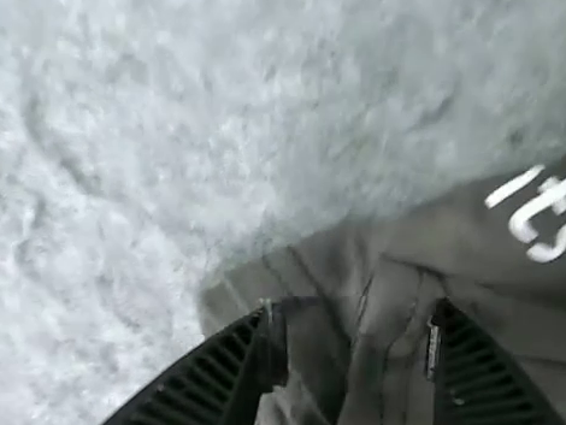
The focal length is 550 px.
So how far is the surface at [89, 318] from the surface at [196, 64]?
83 mm
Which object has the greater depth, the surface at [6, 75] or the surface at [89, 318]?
The surface at [89, 318]
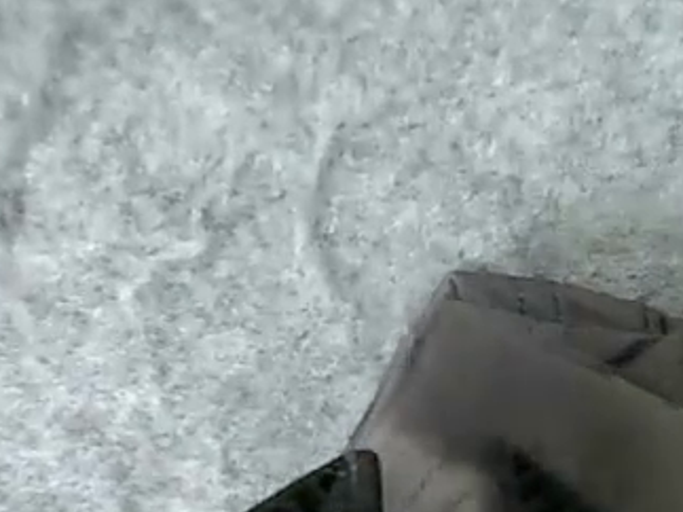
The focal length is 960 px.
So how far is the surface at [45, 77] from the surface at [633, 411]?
102 mm
